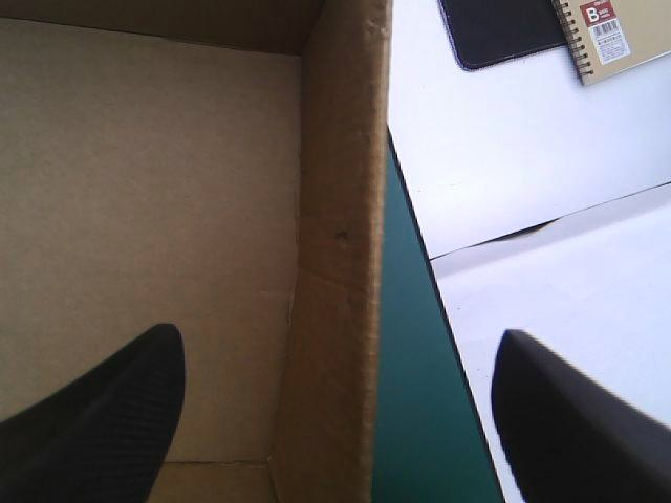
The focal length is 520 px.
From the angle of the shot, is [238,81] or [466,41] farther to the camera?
[466,41]

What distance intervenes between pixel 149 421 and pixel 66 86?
0.169 meters

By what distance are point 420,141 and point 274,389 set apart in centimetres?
18.1

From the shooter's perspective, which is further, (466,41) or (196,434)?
(466,41)

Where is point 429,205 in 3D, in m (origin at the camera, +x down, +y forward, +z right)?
(-0.014, 0.329, 0.060)

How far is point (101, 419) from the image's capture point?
8.2 cm

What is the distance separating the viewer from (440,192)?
332 mm

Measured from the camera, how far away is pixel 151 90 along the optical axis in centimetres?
22.5

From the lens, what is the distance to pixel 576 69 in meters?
0.355

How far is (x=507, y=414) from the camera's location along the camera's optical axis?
0.367 feet

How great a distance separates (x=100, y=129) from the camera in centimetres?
21.9

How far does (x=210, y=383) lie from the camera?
0.223m

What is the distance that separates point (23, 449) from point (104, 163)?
16.9 cm

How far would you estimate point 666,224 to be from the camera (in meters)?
0.339

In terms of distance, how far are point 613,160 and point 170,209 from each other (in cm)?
29.3

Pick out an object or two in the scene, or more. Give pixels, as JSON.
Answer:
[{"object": "spiral notebook", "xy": [609, 30]}, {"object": "upright wall", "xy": [336, 210]}]

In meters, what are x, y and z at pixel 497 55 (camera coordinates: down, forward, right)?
(-0.114, 0.344, 0.108)

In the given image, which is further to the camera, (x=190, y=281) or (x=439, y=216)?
(x=439, y=216)
